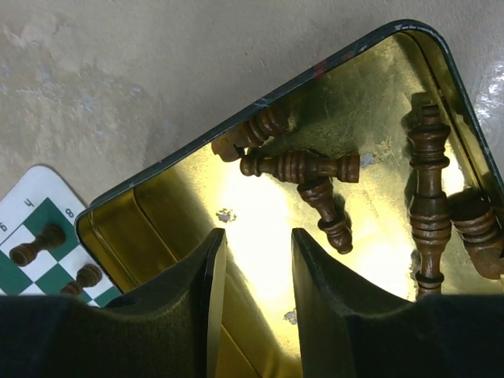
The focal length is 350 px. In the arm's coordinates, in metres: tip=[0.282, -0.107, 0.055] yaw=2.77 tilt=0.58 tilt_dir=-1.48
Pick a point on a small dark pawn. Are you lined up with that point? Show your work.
Small dark pawn: at (316, 191)
Where the gripper would land: (282, 198)
Error right in the picture ≈ 0.020 m
Error up in the picture ≈ 0.012 m
Picture right, in the arm's axes = (cos(yaw), sin(yaw)) = (cos(2.77), sin(2.77)) = (-0.932, 0.363)
Picture up, in the arm's axes = (-sin(yaw), cos(yaw)) = (-0.363, -0.932)
Move = error right × picture right + error up × picture up = 0.020 × (-0.932, 0.363) + 0.012 × (-0.363, -0.932) = (-0.023, -0.004) m
Target = tip + move = (0.282, -0.107) + (-0.023, -0.004) = (0.259, -0.111) m
Length of the move = √((-0.023)² + (-0.004)²) = 0.023 m
Lined up (within 0.02 m)? 0.023 ≥ 0.02, so no
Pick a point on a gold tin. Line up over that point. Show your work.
Gold tin: at (351, 100)
Where the gripper would land: (282, 198)
Error right in the picture ≈ 0.032 m
Error up in the picture ≈ 0.052 m
Picture right, in the arm's axes = (cos(yaw), sin(yaw)) = (cos(2.77), sin(2.77)) = (-0.932, 0.363)
Picture up, in the arm's axes = (-sin(yaw), cos(yaw)) = (-0.363, -0.932)
Move = error right × picture right + error up × picture up = 0.032 × (-0.932, 0.363) + 0.052 × (-0.363, -0.932) = (-0.049, -0.037) m
Target = tip + move = (0.282, -0.107) + (-0.049, -0.037) = (0.233, -0.144) m
Length of the move = √((-0.049)² + (-0.037)²) = 0.061 m
Lined up to begin with (within 0.02 m)? 0.061 ≥ 0.02, so no
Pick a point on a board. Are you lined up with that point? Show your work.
Board: at (40, 203)
Where the gripper would land: (282, 198)
Error right in the picture ≈ -0.165 m
Error up in the picture ≈ -0.020 m
Picture right, in the arm's axes = (cos(yaw), sin(yaw)) = (cos(2.77), sin(2.77)) = (-0.932, 0.363)
Picture up, in the arm's axes = (-sin(yaw), cos(yaw)) = (-0.363, -0.932)
Move = error right × picture right + error up × picture up = -0.165 × (-0.932, 0.363) + (-0.020) × (-0.363, -0.932) = (0.161, -0.041) m
Target = tip + move = (0.282, -0.107) + (0.161, -0.041) = (0.443, -0.148) m
Length of the move = √(0.161² + (-0.041)²) = 0.166 m
Lined up (within 0.02 m)? 0.166 ≥ 0.02, so no
